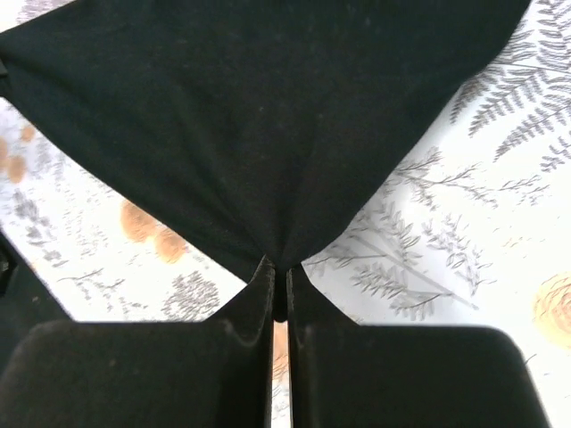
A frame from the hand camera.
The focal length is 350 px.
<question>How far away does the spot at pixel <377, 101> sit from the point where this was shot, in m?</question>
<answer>0.186 metres</answer>
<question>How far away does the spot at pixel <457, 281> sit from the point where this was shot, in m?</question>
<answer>0.187 metres</answer>
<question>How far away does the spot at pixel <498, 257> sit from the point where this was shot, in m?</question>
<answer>0.180 metres</answer>
